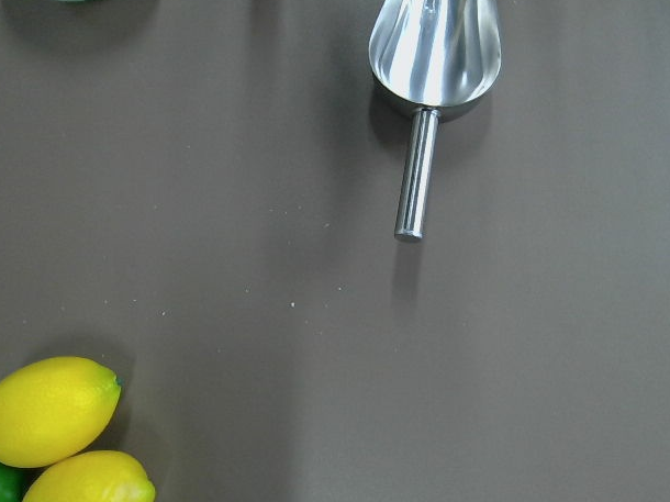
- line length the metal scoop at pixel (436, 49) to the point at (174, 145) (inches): 8.6
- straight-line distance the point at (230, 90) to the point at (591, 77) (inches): 11.4
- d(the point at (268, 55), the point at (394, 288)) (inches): 8.4
